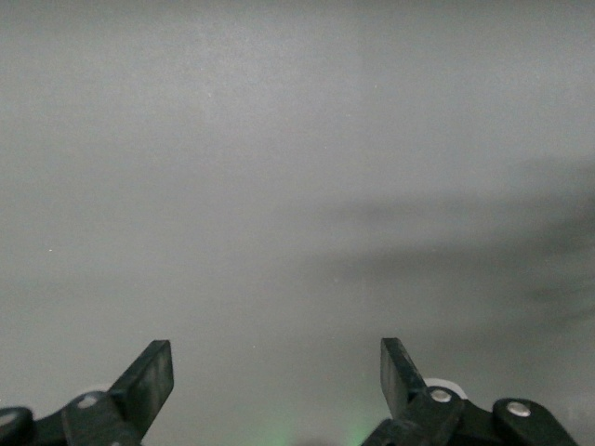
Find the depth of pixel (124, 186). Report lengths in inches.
21.3
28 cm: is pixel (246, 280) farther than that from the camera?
yes
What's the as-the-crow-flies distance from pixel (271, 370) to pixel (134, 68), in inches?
20.4
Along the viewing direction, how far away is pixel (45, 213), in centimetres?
55.6
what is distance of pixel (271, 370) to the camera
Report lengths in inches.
24.5
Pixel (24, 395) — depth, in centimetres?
65.6
